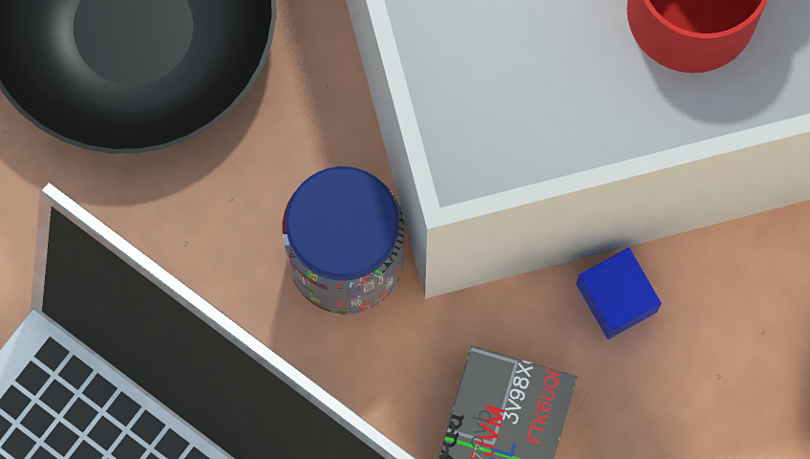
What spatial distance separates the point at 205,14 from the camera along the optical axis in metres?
1.906

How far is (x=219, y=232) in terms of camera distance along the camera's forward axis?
1.883m

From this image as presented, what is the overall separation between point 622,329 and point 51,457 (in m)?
0.363

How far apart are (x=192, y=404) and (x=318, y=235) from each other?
0.136 metres

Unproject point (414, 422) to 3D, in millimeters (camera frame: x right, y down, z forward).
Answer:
(6, 120, 1859)

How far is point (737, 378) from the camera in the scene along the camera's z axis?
186.4cm

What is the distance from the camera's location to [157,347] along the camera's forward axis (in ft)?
5.801

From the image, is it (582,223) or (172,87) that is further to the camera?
(172,87)

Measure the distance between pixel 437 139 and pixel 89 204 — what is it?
22.5 centimetres

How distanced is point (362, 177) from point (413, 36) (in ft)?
0.549

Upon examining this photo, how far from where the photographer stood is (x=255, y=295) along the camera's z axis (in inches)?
73.83

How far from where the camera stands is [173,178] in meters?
1.890

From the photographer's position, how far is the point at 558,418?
1831 mm

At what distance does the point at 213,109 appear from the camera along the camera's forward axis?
6.132 ft

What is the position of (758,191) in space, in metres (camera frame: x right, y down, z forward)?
(0.215, -0.023, 1.813)

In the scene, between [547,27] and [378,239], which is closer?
[378,239]

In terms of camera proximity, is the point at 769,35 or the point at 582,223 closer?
the point at 582,223

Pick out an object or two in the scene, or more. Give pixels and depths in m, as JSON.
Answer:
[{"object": "block", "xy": [618, 293], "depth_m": 1.840}]
